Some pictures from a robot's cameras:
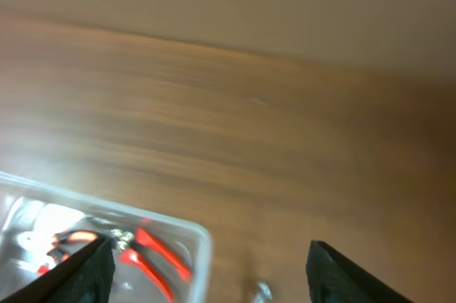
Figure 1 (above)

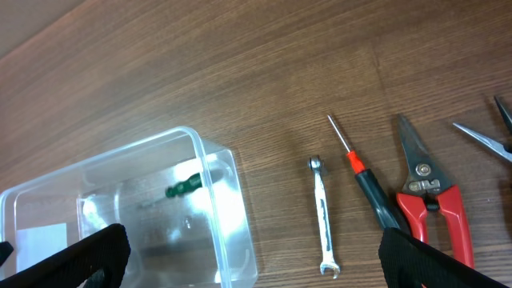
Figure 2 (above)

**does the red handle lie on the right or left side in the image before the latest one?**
Left

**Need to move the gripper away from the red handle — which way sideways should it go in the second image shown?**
Left

